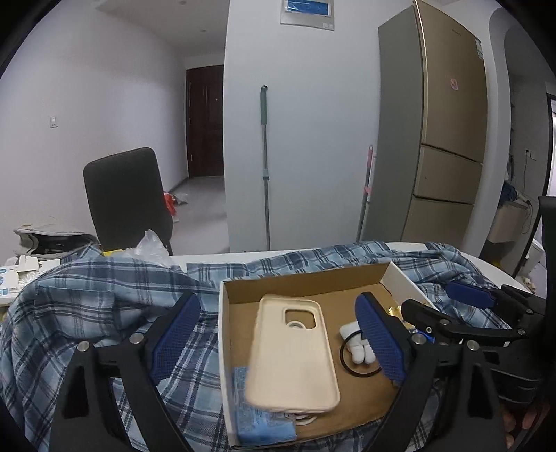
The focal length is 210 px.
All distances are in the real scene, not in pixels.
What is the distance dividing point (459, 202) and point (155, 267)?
1295mm

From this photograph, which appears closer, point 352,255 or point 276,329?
point 276,329

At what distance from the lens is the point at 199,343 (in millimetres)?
204

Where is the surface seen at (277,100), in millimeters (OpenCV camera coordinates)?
(-1, -768, 1047)

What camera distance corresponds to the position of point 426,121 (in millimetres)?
664

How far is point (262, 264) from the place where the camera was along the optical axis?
338mm

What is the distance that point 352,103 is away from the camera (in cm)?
105.4

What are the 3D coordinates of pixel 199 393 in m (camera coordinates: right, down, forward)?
(-0.075, 0.151, 0.152)

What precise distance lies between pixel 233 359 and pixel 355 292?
0.617ft

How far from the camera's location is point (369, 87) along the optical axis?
99.6 centimetres

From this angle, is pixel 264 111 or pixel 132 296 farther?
pixel 264 111

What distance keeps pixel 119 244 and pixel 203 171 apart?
333.4 cm

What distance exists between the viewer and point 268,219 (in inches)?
53.92

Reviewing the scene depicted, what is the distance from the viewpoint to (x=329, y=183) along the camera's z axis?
50.85 inches

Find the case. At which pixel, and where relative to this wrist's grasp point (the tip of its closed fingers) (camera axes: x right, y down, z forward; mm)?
(292, 350), offset (14, 73, 48)

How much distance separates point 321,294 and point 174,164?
11.825 ft

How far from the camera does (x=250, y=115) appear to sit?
1.082m

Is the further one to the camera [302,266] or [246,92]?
[246,92]
